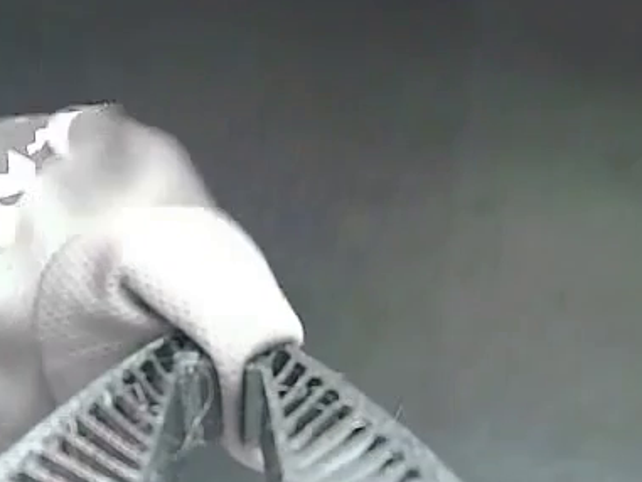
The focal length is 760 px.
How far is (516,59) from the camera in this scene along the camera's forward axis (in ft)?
1.356

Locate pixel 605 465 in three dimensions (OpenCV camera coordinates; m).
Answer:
(0.131, 0.104, 0.373)

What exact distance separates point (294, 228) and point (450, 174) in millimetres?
85

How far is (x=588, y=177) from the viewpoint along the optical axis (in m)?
0.405

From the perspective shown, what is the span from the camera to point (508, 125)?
0.404 metres

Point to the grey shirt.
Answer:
(58,267)

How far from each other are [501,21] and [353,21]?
0.080 metres

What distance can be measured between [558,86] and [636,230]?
8.3cm

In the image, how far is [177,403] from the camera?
0.115 meters

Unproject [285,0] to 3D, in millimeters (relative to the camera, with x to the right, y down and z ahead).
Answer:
(-18, -126, 398)

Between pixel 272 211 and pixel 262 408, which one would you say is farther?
pixel 272 211

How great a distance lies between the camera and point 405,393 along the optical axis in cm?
36.3

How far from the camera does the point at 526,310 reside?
383mm

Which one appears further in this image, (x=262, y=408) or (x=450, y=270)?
(x=450, y=270)

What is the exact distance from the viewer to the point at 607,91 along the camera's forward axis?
1.373 ft

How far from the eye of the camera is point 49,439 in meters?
0.099

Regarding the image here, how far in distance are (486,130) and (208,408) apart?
1.003ft
